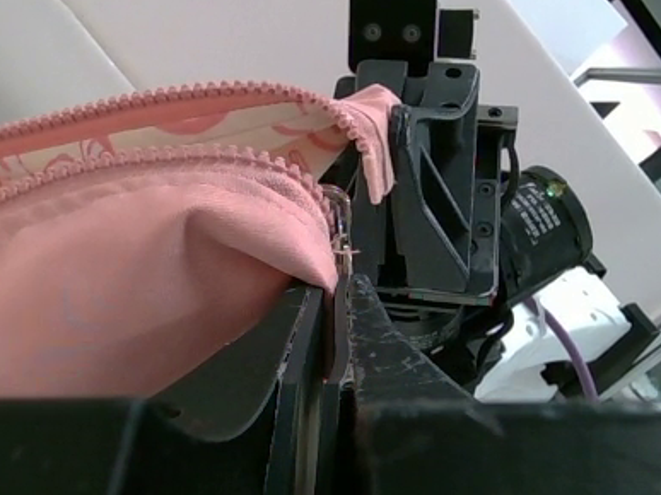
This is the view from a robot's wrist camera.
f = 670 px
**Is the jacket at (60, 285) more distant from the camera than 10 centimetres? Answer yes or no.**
Yes

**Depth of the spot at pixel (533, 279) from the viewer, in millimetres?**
331 millimetres

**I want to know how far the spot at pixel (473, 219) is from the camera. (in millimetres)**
249 millimetres

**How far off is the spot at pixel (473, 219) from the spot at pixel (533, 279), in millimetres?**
98 millimetres

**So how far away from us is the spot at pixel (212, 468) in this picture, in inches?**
1.9 inches

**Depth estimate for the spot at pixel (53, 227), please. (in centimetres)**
14.0 centimetres

